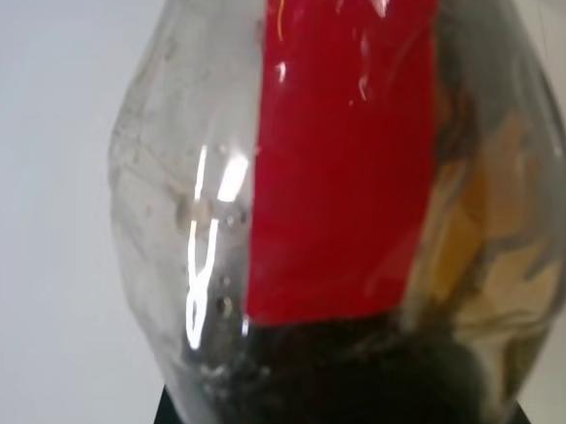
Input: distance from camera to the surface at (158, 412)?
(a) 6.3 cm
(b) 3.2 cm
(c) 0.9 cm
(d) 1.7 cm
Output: a
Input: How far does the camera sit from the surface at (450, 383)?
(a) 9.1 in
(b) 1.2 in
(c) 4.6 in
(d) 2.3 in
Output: d
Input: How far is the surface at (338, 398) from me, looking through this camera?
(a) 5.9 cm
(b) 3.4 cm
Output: a
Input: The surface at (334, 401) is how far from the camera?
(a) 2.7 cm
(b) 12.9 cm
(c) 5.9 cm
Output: c
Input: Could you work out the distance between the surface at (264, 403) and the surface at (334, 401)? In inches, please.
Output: 0.4 in
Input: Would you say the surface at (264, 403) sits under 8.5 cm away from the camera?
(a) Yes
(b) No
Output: a
